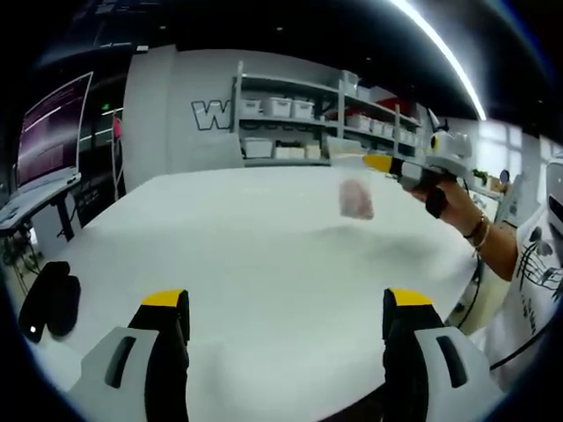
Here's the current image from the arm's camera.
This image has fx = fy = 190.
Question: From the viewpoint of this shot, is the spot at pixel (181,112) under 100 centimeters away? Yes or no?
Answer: no

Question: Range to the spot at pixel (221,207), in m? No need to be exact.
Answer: 0.43 meters, roughly.

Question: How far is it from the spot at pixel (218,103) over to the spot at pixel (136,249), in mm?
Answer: I get 2799 millimeters.

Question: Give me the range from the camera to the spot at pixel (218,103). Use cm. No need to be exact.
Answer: 233 centimeters, roughly.

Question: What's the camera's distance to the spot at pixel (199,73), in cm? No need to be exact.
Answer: Roughly 201 centimeters from the viewpoint.

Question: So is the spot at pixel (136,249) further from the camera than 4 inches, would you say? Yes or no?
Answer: yes

